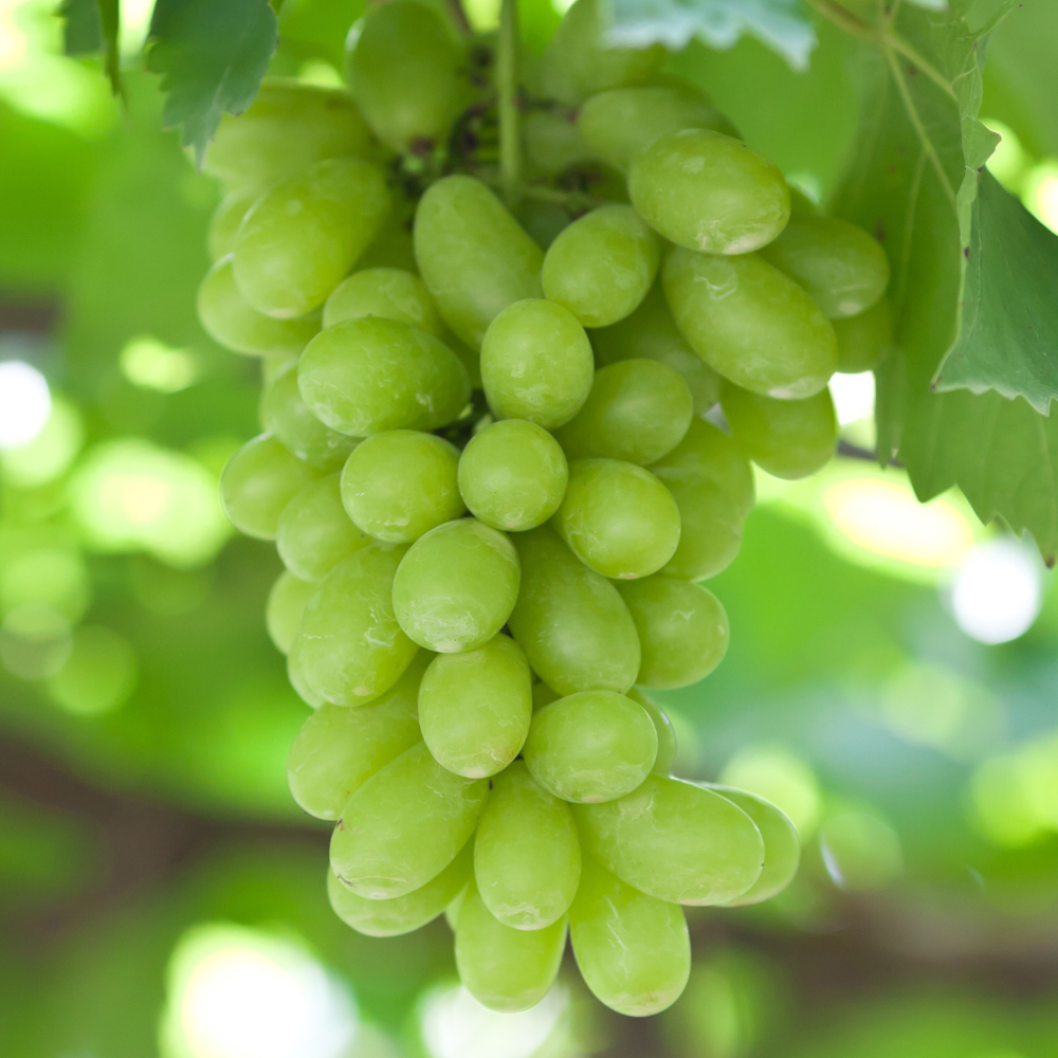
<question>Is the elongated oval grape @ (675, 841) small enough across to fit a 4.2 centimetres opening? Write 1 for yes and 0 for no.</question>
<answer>1</answer>
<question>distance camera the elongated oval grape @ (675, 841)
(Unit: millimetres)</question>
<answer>approximately 214 millimetres</answer>
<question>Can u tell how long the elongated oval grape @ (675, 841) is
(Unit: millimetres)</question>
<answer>approximately 28 millimetres</answer>
